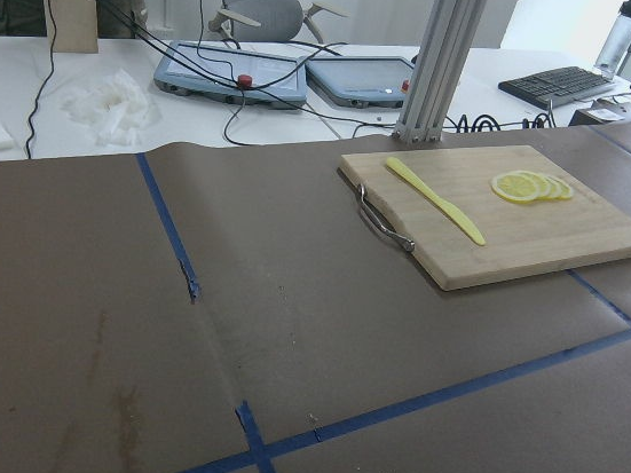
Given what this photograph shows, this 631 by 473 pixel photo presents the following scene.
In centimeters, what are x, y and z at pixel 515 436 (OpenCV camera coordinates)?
(14.9, 15.0, 40.6)

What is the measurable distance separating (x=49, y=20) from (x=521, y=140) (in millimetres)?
907

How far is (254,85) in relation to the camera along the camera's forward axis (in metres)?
1.03

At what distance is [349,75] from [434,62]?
0.52 m

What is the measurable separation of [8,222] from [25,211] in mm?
22

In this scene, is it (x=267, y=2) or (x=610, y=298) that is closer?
(x=610, y=298)

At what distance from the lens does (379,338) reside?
0.46 m

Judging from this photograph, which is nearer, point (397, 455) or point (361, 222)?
point (397, 455)

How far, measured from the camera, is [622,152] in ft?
3.00

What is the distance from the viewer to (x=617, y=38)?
5.200ft

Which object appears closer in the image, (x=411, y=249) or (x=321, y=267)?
(x=321, y=267)

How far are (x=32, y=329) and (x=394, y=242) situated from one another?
354 mm

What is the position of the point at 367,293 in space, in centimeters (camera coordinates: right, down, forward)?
(4.8, 5.3, 50.0)

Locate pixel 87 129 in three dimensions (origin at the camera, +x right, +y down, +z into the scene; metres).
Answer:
(-0.365, -0.171, 0.837)

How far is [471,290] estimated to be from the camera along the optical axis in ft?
1.76

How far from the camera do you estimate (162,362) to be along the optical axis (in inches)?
15.56

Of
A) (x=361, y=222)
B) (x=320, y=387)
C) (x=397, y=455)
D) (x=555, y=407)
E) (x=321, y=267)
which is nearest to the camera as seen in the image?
(x=397, y=455)

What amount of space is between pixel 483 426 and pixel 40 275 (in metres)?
0.37

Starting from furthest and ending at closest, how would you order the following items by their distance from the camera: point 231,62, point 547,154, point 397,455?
1. point 231,62
2. point 547,154
3. point 397,455

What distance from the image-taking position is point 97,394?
1.192 feet

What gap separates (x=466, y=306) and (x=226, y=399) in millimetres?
252

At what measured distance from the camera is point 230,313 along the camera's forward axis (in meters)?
0.45

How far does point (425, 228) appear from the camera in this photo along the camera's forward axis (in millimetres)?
573
